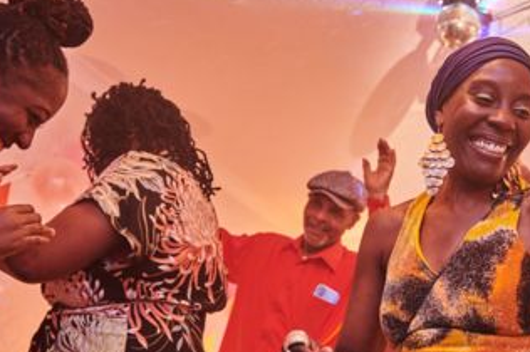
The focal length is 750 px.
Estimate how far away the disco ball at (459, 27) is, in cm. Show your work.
Edges: (456, 3), (456, 48)
Physical span: about 21.1 cm
Span in pixels = 48 - 3 = 45 px
Depth = focal length * physical span / span in pixels = 750 * 21.1 / 45 = 351.7 cm
